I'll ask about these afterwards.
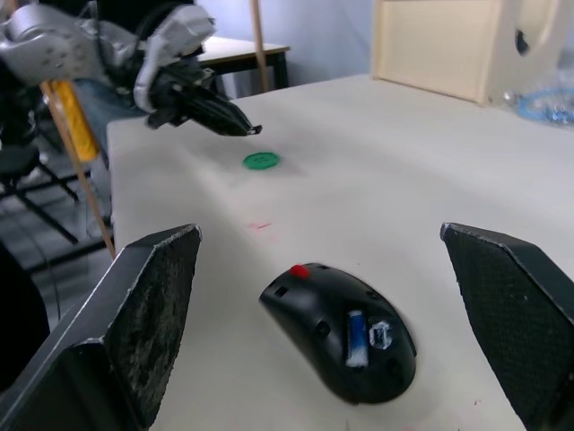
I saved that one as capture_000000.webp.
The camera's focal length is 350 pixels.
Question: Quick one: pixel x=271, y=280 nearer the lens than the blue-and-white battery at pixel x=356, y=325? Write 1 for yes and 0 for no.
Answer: 0

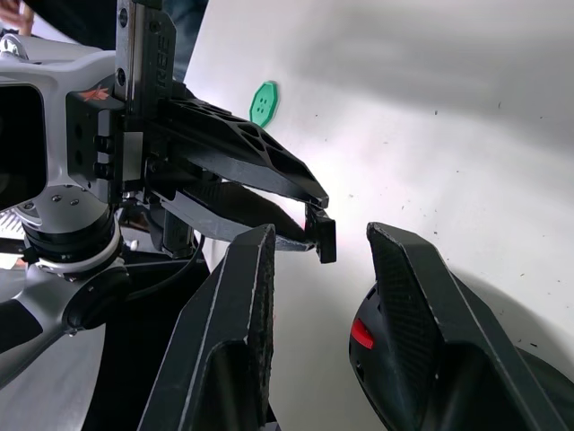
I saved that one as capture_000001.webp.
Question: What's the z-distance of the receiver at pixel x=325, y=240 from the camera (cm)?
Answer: The distance from the camera to the receiver at pixel x=325, y=240 comes out to 11 cm.

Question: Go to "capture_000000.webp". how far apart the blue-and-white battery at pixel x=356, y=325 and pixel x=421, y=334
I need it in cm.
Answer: The blue-and-white battery at pixel x=356, y=325 and pixel x=421, y=334 are 5 cm apart.

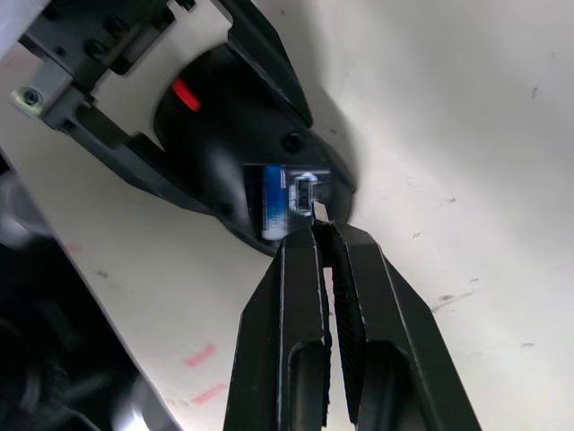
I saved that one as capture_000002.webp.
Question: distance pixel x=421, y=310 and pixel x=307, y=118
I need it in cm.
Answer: Measured in 3D, the distance from pixel x=421, y=310 to pixel x=307, y=118 is 10 cm.

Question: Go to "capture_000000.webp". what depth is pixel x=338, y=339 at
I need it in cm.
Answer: The estimated depth of pixel x=338, y=339 from the camera is 19 cm.

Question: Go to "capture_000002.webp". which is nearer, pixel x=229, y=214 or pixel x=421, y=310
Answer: Comparing how far pixel x=229, y=214 and pixel x=421, y=310 are from the camera, the nearer is pixel x=421, y=310.

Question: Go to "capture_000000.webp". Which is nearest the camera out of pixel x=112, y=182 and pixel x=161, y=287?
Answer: Depth-wise, of pixel x=112, y=182 and pixel x=161, y=287, the nearer is pixel x=161, y=287.

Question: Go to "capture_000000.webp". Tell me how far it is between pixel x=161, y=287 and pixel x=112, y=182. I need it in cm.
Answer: A string stretched from pixel x=161, y=287 to pixel x=112, y=182 would measure 43 cm.

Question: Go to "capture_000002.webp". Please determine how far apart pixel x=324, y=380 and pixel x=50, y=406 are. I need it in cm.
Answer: Taking depth into account, pixel x=324, y=380 and pixel x=50, y=406 are 31 cm apart.

